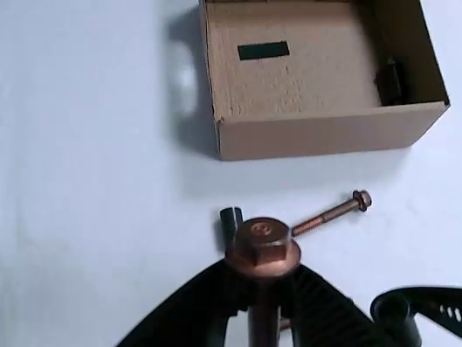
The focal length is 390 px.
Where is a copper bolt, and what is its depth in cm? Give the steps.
Location: (362, 201)
Edges: (305, 221), (371, 197)
Size in the image = sqrt((371 - 305)^2 + (221 - 197)^2) = 70 px
Real size: about 6.1 cm
Depth = focal length * real size / size in the image = 390 * 6.1 / 70 = 34.0 cm
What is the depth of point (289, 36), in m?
0.411
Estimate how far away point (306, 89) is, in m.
0.391
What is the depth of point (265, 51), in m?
0.401
